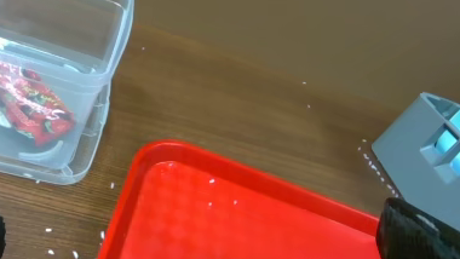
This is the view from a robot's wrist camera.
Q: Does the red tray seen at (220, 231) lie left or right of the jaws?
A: Right
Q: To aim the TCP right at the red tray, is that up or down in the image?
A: Down
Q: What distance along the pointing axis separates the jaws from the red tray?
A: Approximately 16.3 centimeters
